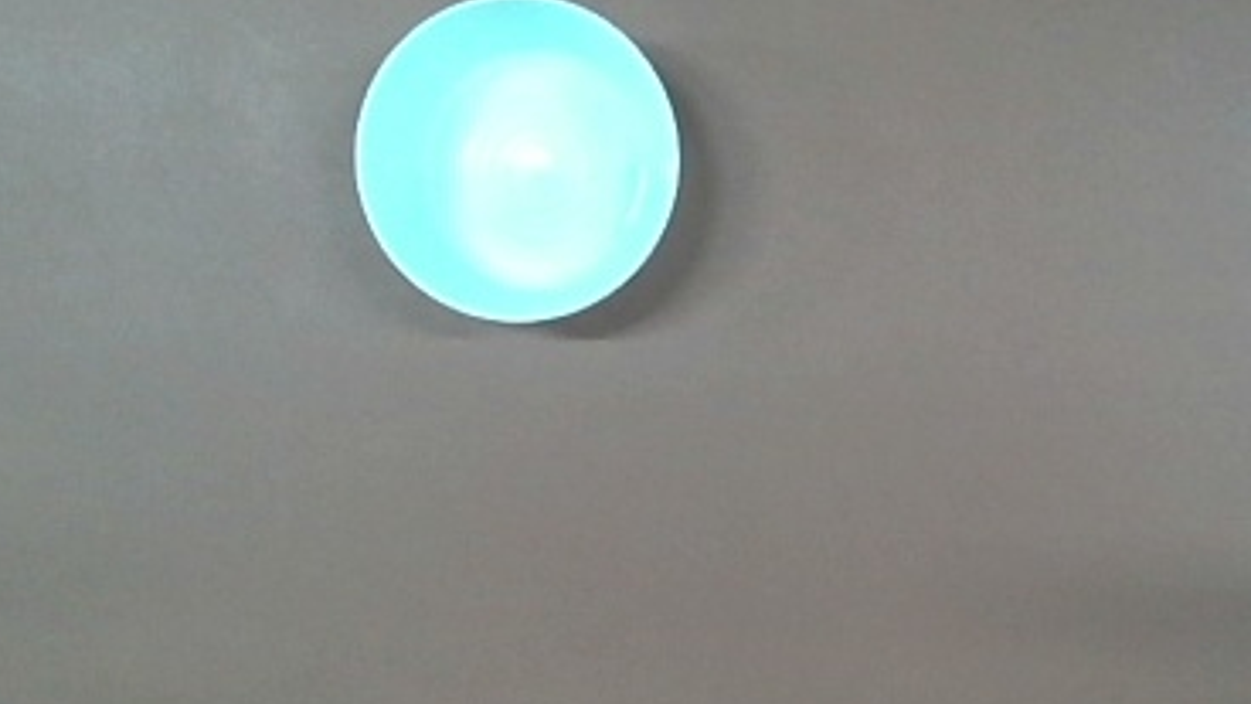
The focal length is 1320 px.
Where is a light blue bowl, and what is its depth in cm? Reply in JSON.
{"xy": [515, 137], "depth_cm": 51.9}
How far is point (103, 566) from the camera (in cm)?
54.0
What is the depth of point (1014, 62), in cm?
52.0
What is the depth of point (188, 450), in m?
0.54
